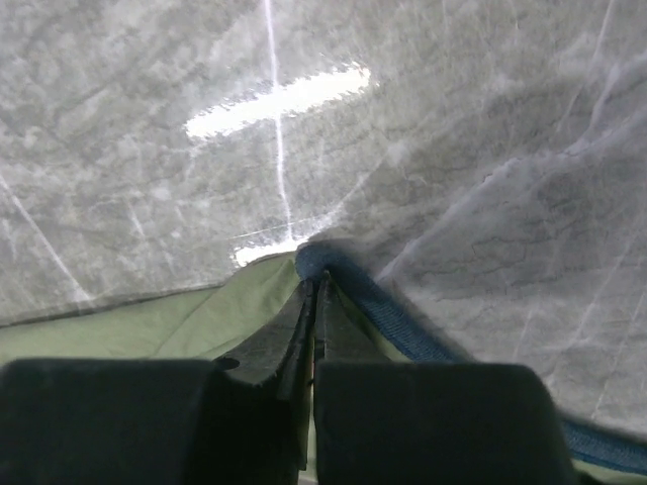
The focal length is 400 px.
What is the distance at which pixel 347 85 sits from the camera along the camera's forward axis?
12.5cm

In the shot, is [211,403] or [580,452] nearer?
[211,403]

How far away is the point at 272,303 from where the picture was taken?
171 mm

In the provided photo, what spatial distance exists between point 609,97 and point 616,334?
7.9cm

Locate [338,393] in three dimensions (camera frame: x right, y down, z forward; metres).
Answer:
(0.001, 0.012, 0.032)

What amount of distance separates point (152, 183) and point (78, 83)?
47 mm

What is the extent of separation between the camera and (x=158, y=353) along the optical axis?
0.213m

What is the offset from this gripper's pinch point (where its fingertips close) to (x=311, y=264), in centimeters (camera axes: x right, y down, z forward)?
(-0.2, -0.9, 0.5)

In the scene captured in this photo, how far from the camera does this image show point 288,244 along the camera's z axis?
6.22 inches

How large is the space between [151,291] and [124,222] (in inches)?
1.43

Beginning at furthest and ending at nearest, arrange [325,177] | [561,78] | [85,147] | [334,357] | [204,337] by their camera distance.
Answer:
[204,337]
[85,147]
[325,177]
[561,78]
[334,357]

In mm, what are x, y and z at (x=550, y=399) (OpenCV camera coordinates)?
(18, 13, 33)

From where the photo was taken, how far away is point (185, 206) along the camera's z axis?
0.165 metres

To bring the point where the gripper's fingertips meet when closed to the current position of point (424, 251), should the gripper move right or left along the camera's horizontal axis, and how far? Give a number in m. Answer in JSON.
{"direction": "right", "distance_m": 0.038}

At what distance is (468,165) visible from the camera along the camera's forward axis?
0.125 m

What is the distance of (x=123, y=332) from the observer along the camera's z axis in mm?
208

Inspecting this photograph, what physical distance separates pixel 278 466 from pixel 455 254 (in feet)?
0.313

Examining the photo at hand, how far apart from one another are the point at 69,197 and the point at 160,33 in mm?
94

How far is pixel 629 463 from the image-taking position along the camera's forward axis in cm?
15.0

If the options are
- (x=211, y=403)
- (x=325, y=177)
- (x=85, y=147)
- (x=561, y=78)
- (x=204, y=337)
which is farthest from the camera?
(x=204, y=337)

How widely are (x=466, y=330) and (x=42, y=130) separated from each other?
0.642 ft

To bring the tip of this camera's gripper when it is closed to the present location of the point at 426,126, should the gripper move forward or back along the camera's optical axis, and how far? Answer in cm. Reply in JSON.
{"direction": "back", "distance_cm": 2.6}

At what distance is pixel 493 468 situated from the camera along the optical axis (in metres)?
0.029

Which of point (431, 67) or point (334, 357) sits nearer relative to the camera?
point (334, 357)

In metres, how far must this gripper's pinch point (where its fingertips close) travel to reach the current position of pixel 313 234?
0.021

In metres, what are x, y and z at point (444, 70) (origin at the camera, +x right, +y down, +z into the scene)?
(0.033, -0.050, 0.115)

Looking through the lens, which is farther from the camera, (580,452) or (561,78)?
(580,452)
